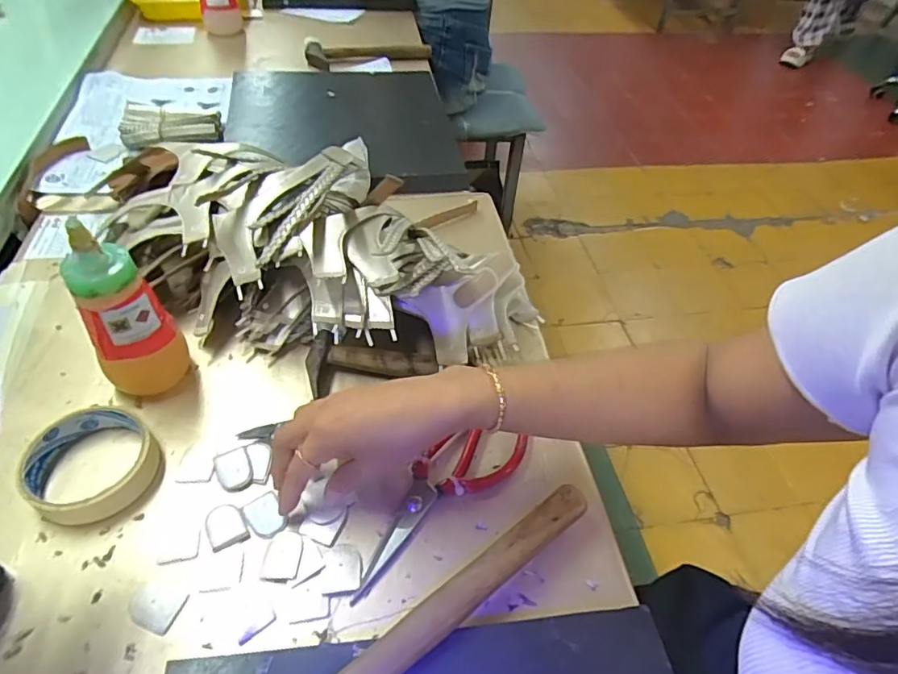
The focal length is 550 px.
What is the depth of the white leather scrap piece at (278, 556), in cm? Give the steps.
Opposite edges: (288, 530), (276, 582)
Physical size across the view ~ 3.7 cm
Size in pixels = sqrt((288 - 276)**2 + (582 - 530)**2) = 53 px
Distance = focal length * physical size / size in pixels = 550 * 3.7 / 53 = 38.4 cm
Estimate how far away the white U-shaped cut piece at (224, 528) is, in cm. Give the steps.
Opposite edges: (215, 507), (232, 545)
Physical size across the view ~ 3.0 cm
Size in pixels = sqrt((232 - 215)**2 + (545 - 507)**2) = 42 px
Distance = focal length * physical size / size in pixels = 550 * 3.0 / 42 = 39.3 cm
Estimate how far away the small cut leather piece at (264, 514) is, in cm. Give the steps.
Opposite edges: (254, 498), (275, 534)
Physical size across the view ~ 3.0 cm
Size in pixels = sqrt((275 - 254)**2 + (534 - 498)**2) = 42 px
Distance = focal length * physical size / size in pixels = 550 * 3.0 / 42 = 39.3 cm
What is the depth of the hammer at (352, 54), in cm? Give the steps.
Opposite edges: (304, 54), (429, 59)
Physical size across the view ~ 21.7 cm
Size in pixels = sqrt((429 - 304)**2 + (59 - 54)**2) = 125 px
Distance = focal length * physical size / size in pixels = 550 * 21.7 / 125 = 95.5 cm
